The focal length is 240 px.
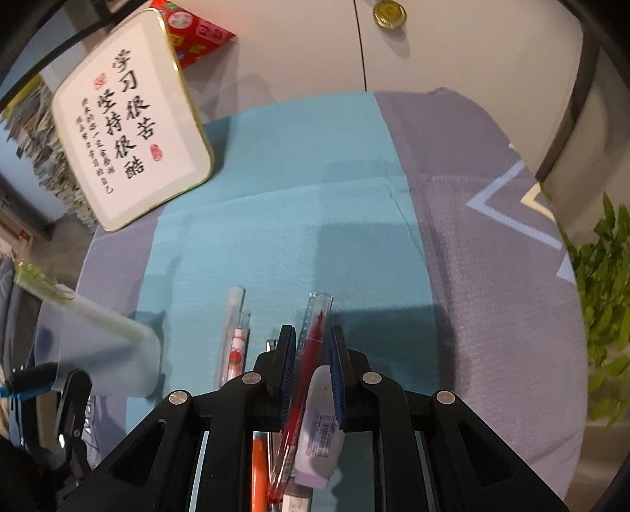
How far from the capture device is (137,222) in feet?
0.782

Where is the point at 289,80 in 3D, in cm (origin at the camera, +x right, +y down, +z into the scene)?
(-4.9, -39.1, 39.0)

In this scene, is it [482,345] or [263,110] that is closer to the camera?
[482,345]

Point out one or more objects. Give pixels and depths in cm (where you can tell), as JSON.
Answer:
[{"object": "framed calligraphy sign", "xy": [130, 118], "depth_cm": 16.6}, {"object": "desk", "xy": [315, 220], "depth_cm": 18.5}, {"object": "red pen", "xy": [302, 377], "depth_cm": 13.2}, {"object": "clear pen", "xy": [234, 338]}, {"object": "white eraser-like stick", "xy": [321, 425], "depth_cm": 11.1}]

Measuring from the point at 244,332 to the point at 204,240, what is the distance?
0.096 meters

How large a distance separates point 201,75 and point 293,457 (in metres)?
0.633

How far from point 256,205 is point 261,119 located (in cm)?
16.0

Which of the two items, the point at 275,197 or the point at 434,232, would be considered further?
the point at 275,197

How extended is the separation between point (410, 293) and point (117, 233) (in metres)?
0.339

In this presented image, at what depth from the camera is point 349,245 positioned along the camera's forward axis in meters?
0.171

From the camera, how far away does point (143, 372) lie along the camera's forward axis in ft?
0.464

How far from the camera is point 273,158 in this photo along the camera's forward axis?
22.8 centimetres

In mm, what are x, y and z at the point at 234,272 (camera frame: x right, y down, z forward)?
(-61, 3, 180)

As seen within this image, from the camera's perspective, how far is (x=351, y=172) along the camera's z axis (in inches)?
7.85

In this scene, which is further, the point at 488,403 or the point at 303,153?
the point at 303,153

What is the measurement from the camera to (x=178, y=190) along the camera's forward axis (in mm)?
230

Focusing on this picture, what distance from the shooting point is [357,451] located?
112mm

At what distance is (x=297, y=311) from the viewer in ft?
0.519
